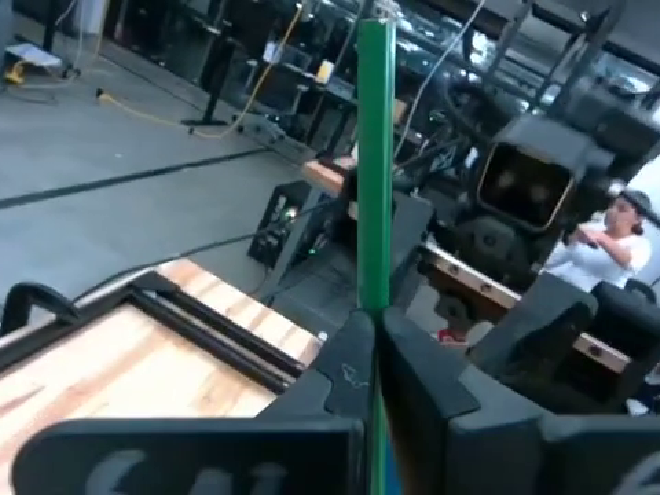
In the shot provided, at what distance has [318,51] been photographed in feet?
14.39

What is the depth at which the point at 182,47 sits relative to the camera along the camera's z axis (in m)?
5.20

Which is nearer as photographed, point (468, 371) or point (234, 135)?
point (468, 371)

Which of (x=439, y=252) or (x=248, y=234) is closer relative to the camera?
(x=439, y=252)

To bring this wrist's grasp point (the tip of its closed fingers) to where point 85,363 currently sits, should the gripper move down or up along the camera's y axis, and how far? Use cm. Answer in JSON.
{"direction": "down", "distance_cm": 13.1}

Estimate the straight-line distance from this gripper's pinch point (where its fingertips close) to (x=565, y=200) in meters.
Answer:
0.16

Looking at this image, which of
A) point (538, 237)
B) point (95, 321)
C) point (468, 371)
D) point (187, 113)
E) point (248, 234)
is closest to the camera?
point (468, 371)

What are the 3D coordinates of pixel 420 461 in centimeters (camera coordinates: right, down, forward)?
(1.5, 3.5, 7.2)

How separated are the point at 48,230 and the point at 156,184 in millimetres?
1052

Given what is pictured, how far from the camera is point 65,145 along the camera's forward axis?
3.12 metres

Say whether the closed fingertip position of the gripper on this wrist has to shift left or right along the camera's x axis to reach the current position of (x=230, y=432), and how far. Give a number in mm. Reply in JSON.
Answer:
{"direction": "left", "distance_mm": 18}

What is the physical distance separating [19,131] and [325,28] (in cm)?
277.4

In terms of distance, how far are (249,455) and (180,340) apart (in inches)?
27.63

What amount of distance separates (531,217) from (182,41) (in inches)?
227.46

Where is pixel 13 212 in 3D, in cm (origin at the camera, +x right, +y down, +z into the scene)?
(-159.6, -17.6, 222.5)

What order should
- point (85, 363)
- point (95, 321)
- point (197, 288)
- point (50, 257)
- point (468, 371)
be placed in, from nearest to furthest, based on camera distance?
point (468, 371)
point (85, 363)
point (95, 321)
point (197, 288)
point (50, 257)

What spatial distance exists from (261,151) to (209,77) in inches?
39.60

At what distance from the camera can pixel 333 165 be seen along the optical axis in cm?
216.9

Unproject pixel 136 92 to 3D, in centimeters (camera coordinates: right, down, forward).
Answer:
(-211.1, -168.9, 485.3)

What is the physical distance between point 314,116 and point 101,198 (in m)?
2.52

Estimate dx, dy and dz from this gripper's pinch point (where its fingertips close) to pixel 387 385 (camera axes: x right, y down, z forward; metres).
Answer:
(0.001, 0.008, -0.018)

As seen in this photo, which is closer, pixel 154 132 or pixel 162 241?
pixel 162 241

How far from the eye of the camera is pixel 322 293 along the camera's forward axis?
229.1 centimetres

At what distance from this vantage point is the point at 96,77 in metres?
4.76

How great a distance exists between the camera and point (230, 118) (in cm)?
497.5

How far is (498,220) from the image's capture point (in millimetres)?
240

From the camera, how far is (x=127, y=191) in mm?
2941
